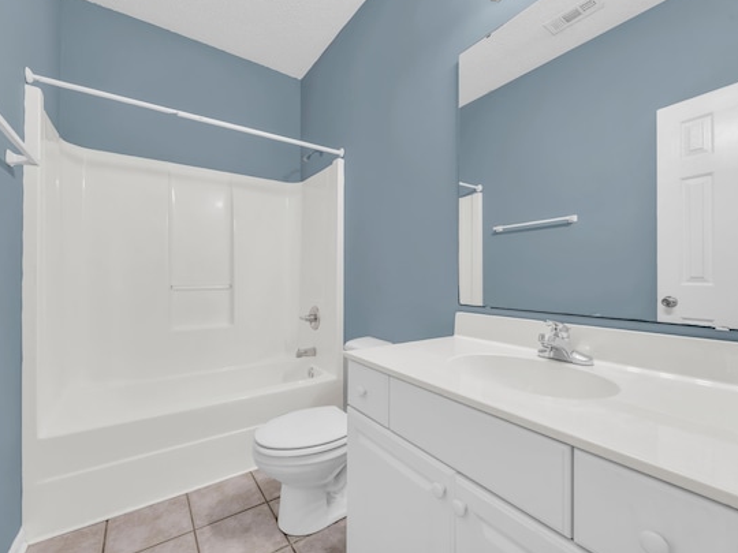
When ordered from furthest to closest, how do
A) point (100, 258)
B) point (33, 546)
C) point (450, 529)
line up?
point (100, 258) → point (33, 546) → point (450, 529)

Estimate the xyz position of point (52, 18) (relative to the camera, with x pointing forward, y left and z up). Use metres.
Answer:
(1.76, 1.65, 1.35)

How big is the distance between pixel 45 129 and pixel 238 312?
1407 millimetres

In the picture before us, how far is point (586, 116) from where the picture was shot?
38.7 inches

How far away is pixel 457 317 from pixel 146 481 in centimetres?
161

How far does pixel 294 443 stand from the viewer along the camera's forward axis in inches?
51.5

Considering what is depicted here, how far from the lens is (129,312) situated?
2.12 metres

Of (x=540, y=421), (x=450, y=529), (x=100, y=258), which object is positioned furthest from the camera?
(x=100, y=258)

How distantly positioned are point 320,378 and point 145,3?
2.48 meters

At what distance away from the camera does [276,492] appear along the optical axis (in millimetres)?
1662

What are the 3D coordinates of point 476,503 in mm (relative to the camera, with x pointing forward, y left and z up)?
(679, -217, -457)

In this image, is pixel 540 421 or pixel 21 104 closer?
pixel 540 421

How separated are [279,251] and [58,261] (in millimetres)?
1262

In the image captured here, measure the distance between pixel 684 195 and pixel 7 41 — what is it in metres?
2.20

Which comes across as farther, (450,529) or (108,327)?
(108,327)

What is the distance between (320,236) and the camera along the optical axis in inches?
92.6

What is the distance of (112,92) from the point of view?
208 centimetres

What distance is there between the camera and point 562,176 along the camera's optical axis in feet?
3.43

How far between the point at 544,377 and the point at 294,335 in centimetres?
204

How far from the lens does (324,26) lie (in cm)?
212

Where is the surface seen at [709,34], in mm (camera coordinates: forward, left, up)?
(748, -790, 561)

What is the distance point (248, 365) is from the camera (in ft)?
8.04

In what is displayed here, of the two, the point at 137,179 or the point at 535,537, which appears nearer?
the point at 535,537
